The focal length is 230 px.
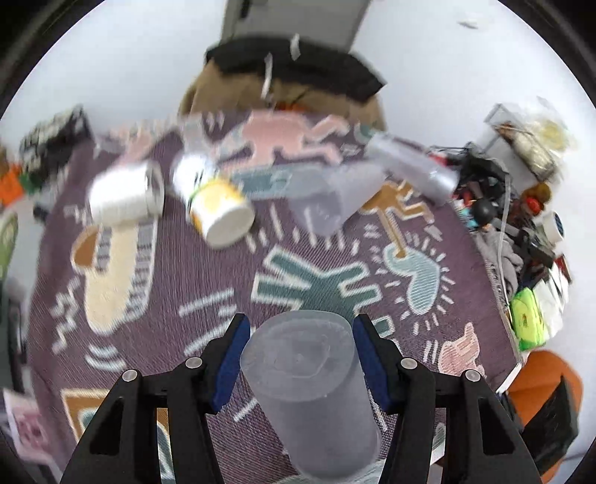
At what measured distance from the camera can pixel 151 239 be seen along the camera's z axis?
0.24 metres

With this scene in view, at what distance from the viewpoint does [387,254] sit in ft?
1.04

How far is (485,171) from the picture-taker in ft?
1.31

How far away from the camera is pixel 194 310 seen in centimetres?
22.1

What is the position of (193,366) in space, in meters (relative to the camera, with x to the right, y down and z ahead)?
(-0.040, 0.041, 0.073)

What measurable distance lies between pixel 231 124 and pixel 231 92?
0.737ft

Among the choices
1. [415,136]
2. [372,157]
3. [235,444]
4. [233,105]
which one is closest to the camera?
[235,444]

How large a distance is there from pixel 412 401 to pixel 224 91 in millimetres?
645

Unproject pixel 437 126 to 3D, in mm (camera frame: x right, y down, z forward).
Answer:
(625, -598, 775)

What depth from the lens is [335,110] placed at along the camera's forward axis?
51.4 cm

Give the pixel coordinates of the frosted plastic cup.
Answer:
(309,395)

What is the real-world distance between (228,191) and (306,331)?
0.559ft

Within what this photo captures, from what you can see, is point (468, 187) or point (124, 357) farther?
point (468, 187)

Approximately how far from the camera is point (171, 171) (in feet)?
0.98

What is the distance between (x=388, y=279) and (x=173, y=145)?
40.1 centimetres

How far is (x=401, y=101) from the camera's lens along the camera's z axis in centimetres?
91.1

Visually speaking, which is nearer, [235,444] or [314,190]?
[235,444]

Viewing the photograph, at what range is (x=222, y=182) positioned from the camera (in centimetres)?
23.3
